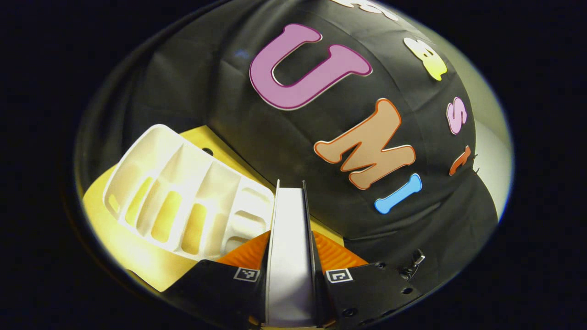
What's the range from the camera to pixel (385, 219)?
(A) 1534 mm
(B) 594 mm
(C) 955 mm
(B) 594 mm

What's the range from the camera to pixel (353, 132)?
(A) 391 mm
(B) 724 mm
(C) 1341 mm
(A) 391 mm

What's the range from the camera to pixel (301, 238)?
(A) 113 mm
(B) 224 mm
(A) 113 mm

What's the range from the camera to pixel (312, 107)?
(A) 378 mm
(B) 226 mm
(A) 378 mm

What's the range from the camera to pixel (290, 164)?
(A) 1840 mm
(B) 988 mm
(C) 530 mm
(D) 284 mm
(C) 530 mm

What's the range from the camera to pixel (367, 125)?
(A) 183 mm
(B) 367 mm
(B) 367 mm

